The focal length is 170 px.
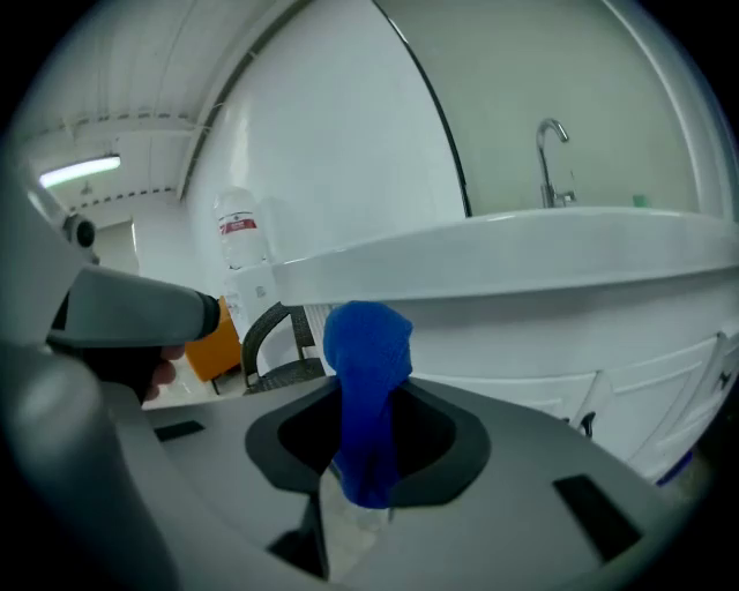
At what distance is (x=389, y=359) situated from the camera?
3.29 inches

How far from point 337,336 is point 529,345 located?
0.160 meters

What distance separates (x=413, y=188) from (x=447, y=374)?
2.127ft

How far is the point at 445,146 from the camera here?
0.491m

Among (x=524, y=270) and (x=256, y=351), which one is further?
(x=256, y=351)

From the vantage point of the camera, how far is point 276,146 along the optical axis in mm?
804

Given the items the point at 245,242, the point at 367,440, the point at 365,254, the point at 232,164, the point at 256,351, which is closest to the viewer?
the point at 367,440

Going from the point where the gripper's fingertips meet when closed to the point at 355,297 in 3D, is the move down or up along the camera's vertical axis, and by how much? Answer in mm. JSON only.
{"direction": "up", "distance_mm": 49}

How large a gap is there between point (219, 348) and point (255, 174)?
1.317 meters

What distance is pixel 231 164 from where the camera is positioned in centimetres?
104.9

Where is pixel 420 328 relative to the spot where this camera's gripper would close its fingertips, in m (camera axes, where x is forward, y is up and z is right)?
(0.052, 0.019, 0.053)

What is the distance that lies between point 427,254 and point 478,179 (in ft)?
2.553

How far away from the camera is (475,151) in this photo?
551 mm

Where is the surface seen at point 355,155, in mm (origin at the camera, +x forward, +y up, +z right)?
(645, 599, -73)

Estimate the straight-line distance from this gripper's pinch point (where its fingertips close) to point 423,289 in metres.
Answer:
0.069

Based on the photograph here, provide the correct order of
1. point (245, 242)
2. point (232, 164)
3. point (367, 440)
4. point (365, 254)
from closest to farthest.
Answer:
1. point (367, 440)
2. point (365, 254)
3. point (245, 242)
4. point (232, 164)

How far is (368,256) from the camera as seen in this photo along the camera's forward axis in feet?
0.400

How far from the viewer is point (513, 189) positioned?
1.767 feet

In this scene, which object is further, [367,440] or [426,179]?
[426,179]

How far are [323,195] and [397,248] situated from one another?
0.836 meters

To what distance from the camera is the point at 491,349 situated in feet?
0.440

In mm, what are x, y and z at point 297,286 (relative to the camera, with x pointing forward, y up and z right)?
(164, 5, -74)

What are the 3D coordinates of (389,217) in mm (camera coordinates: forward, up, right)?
(670, 301, 72)

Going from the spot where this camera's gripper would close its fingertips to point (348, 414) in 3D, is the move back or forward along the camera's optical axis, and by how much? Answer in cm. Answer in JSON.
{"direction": "back", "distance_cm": 2.9}

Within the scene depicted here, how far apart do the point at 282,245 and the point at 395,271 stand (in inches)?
43.01

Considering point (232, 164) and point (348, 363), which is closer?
point (348, 363)

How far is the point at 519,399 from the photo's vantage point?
5.22 inches
